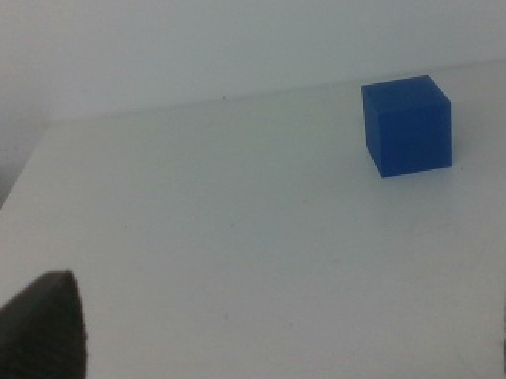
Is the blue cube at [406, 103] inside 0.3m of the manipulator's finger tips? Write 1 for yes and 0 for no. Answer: 0
